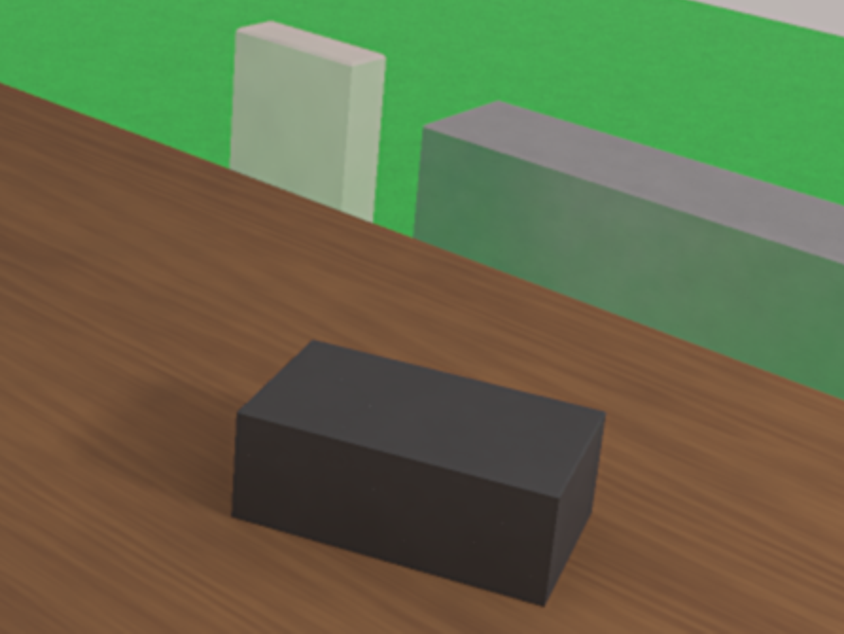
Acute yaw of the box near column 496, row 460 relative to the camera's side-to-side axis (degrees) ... 20
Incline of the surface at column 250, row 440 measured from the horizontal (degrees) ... 90
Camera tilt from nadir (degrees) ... 65
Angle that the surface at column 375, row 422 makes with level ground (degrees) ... 0
